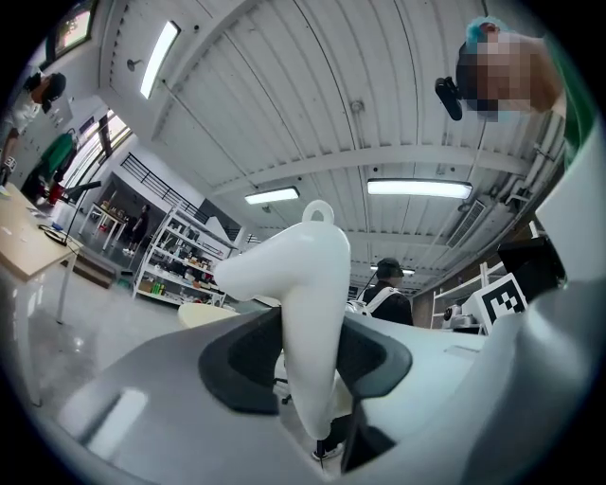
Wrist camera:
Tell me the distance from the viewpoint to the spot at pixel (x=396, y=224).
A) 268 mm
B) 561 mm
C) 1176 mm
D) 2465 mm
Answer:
D)
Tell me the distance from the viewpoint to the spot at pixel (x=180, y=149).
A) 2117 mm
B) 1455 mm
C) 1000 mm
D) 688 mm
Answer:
A)
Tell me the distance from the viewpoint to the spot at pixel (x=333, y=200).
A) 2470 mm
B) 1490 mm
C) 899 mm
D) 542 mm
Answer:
A)
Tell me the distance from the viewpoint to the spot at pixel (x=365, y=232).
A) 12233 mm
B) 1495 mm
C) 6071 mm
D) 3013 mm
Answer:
D)
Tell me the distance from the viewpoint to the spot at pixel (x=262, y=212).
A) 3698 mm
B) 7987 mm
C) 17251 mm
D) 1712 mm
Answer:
A)
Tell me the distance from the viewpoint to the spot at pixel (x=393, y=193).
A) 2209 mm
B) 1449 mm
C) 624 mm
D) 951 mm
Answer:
B)
